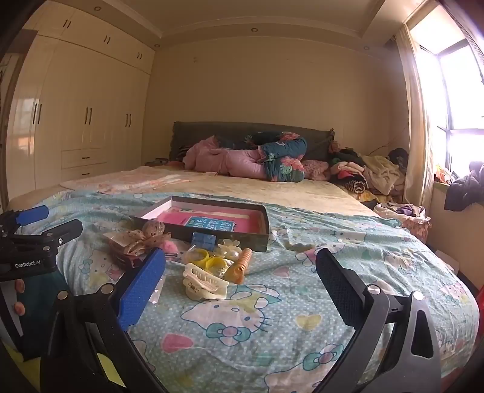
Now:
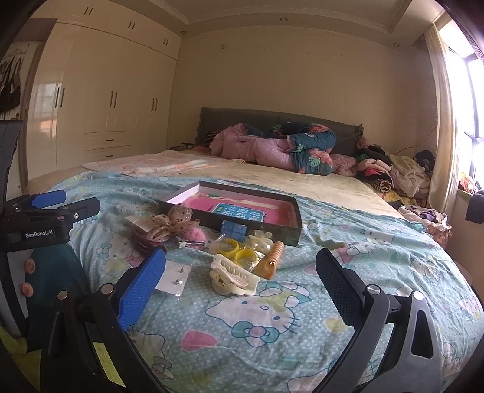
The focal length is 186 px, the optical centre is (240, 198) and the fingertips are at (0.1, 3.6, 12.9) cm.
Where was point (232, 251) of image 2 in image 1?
[203, 260]
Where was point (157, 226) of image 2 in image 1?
[133, 241]
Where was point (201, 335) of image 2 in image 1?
[179, 337]
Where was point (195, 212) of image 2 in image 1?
[167, 226]
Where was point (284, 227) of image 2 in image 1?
[253, 234]
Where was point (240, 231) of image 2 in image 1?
[209, 241]
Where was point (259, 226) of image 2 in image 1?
[228, 235]
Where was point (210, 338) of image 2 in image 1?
[186, 340]
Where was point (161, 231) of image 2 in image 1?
[137, 245]
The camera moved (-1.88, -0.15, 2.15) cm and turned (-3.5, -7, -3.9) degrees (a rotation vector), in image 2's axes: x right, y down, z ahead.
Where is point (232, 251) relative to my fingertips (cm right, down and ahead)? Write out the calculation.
Match in image 1: (203, 260)
Lens distortion: small
Corrected for the turn = (203, 260) rotated by (3.5, 7, 3.9) degrees = (223, 245)
Parallax in x = 223 − 232 = -9 px, too small to triangulate
Estimated depth ≈ 27.9 cm
Right of the camera ≈ -1.2 cm
Down from the camera ≈ 8.2 cm
Offset = (right, down, depth) − fingertips = (-1.2, 8.2, 27.9) − (0.1, 3.6, 12.9) = (-1.3, 4.6, 15.0) cm
Is that point where the fingertips would close? no
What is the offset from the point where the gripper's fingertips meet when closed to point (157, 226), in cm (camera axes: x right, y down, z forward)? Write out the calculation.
Match in image 1: (133, 241)
Lens distortion: too large to triangulate
Estimated depth ≈ 31.3 cm
Right of the camera ≈ -15.2 cm
Down from the camera ≈ 5.2 cm
Offset = (right, down, depth) − fingertips = (-15.2, 5.2, 31.3) − (0.1, 3.6, 12.9) = (-15.3, 1.6, 18.4) cm
Is that point where the fingertips would close? no
